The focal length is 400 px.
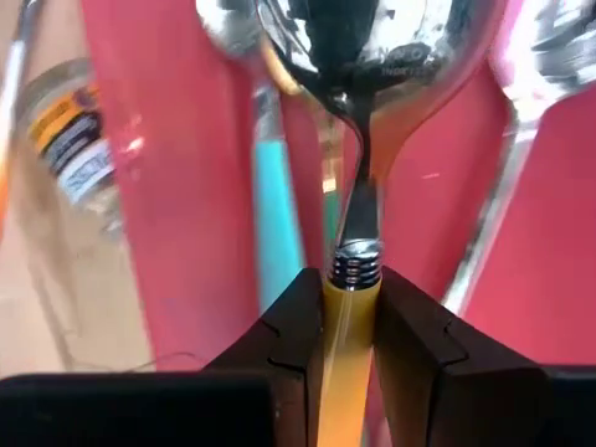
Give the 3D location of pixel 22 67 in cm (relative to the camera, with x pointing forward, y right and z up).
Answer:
(17.0, -11.4, 6.4)

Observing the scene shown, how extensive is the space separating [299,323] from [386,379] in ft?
0.101

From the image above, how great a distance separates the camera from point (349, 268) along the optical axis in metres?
0.086

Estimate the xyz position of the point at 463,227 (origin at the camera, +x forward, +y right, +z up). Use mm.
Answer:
(146, 61, -2)

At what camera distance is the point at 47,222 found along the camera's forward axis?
17.7cm

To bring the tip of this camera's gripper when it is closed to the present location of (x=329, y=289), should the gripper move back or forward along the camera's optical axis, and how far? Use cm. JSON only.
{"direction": "back", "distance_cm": 2.0}

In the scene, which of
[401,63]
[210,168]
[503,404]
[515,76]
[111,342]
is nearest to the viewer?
[503,404]

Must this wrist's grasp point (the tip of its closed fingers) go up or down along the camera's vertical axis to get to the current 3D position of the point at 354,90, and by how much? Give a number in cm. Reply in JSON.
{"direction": "up", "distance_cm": 4.6}

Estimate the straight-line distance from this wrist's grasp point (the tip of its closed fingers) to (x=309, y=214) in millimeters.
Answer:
49

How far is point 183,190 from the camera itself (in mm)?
156

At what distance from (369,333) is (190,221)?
92mm

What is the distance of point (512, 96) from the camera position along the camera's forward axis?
13.0 cm

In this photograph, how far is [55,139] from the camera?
0.414 ft

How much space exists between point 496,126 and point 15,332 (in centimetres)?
22.0

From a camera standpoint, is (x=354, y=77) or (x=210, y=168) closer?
(x=354, y=77)

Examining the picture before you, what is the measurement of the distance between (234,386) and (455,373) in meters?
0.037

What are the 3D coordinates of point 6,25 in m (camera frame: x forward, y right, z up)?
(0.169, -0.120, 0.081)

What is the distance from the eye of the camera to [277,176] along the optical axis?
14.3cm

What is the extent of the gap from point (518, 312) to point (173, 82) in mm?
156

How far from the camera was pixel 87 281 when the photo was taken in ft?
0.581

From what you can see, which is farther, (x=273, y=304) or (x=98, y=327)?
(x=98, y=327)

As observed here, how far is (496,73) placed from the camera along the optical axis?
132 mm

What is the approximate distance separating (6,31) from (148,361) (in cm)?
15.0

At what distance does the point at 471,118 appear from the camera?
0.461 ft

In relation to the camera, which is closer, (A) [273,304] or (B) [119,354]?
(A) [273,304]

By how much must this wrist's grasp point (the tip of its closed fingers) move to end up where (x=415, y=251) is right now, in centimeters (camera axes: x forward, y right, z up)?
(4.1, 2.9, 0.7)

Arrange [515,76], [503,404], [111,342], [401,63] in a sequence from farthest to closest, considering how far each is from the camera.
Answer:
1. [111,342]
2. [515,76]
3. [401,63]
4. [503,404]
